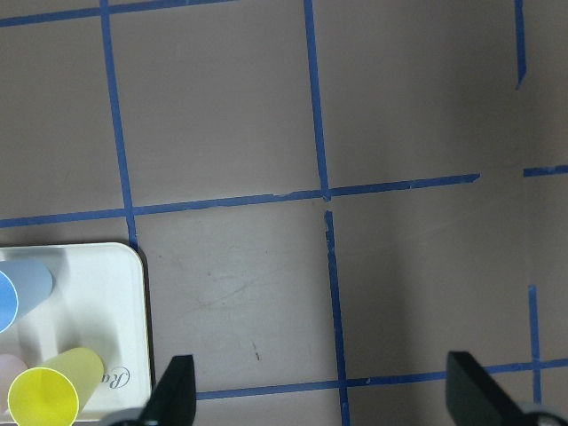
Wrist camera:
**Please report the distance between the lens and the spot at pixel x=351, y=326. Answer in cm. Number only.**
50.9

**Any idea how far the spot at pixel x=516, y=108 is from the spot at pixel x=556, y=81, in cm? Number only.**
5.5

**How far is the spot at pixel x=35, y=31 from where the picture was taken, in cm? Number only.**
48.7

